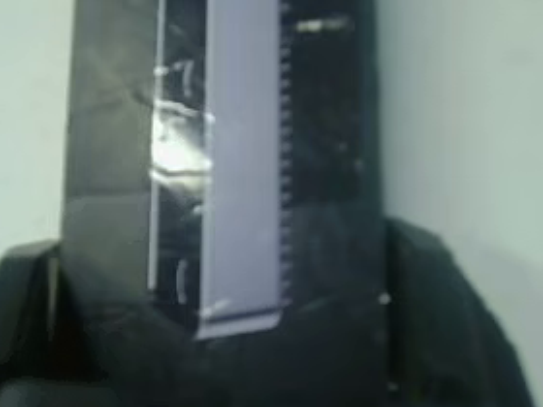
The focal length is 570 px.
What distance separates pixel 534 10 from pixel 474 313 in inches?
2.82

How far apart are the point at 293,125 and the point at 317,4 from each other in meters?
0.022

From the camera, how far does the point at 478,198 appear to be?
0.117 meters

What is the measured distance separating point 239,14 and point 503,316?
73mm

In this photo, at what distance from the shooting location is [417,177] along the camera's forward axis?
0.120 m

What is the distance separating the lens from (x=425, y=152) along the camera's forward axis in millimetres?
122

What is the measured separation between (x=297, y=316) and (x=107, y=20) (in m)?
0.065

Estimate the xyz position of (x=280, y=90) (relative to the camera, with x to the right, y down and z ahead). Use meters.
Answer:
(0.001, -0.019, 0.101)

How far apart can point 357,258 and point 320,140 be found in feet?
0.068

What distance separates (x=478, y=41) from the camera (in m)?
0.128

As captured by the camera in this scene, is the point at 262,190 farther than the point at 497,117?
No

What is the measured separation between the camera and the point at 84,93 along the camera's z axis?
105mm

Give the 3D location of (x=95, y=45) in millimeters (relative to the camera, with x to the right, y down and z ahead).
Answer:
(-32, -29, 108)

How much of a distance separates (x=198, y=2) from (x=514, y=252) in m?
0.074

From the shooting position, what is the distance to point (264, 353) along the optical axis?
86 millimetres

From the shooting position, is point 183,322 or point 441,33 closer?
point 183,322

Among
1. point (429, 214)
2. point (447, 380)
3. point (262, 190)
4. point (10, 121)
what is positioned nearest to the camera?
point (447, 380)

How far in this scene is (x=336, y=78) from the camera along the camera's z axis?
10.1 cm

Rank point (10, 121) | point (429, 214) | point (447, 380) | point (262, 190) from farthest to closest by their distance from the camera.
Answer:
point (10, 121)
point (429, 214)
point (262, 190)
point (447, 380)

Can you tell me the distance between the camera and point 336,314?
0.287ft

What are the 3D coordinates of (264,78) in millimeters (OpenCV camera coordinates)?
(-1, -21, 102)

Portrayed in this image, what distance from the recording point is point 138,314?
0.294ft
